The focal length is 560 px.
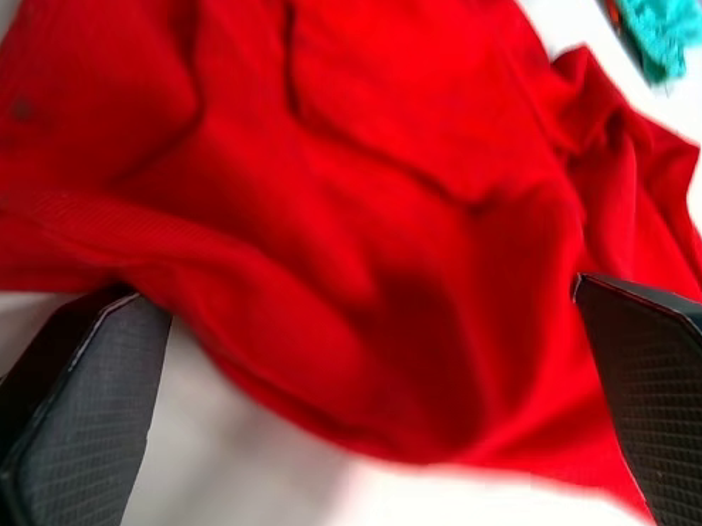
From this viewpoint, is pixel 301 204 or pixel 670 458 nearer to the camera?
pixel 670 458

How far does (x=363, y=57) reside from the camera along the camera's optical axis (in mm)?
141

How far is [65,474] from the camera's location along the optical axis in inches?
2.46

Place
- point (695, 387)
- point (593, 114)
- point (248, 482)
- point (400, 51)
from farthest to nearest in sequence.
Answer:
point (593, 114) → point (400, 51) → point (248, 482) → point (695, 387)

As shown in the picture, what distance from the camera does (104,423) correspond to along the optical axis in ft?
0.234

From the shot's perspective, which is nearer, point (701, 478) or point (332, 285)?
point (701, 478)

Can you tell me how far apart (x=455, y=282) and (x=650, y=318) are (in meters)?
0.054

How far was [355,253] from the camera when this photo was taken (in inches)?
4.54

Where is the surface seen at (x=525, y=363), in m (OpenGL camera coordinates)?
(0.036, -0.021, -0.115)

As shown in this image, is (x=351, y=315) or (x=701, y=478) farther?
(x=351, y=315)

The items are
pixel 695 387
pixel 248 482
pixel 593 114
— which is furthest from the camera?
pixel 593 114

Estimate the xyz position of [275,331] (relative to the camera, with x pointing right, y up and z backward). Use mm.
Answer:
(-12, -11, -92)

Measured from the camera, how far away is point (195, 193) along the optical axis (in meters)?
0.087

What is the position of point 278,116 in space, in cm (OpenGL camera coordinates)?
(-1.5, 3.0, -11.2)

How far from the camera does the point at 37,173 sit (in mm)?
82

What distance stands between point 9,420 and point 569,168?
210 mm

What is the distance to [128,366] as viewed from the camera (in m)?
0.077

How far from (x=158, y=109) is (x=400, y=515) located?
92 mm

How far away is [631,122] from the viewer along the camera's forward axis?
249mm

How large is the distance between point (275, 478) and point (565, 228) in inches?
3.69

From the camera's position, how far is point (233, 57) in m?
0.102

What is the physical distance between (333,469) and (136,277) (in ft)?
0.178

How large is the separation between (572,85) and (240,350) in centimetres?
21.2
